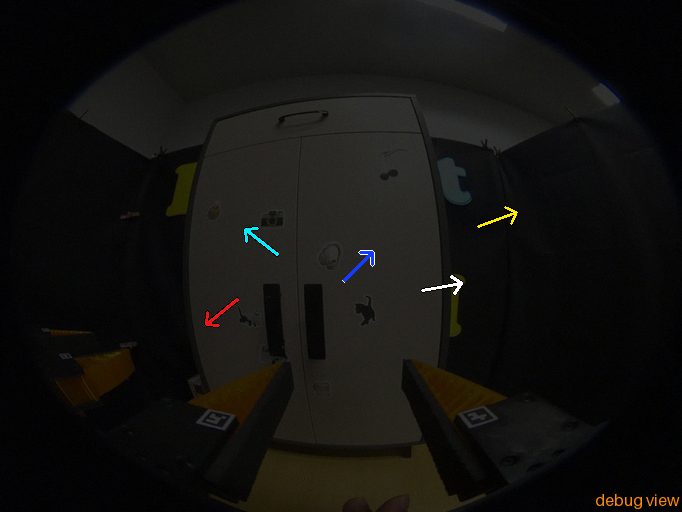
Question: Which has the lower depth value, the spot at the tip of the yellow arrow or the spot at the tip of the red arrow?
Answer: the spot at the tip of the red arrow

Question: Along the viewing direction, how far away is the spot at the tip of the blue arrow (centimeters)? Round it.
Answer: 40cm

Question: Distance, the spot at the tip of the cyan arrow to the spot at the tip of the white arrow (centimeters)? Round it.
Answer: 75cm

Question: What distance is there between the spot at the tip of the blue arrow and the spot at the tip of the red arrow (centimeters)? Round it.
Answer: 43cm

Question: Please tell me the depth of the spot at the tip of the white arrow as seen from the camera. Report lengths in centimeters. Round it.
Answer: 73cm

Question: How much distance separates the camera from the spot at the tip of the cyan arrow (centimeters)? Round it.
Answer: 42cm

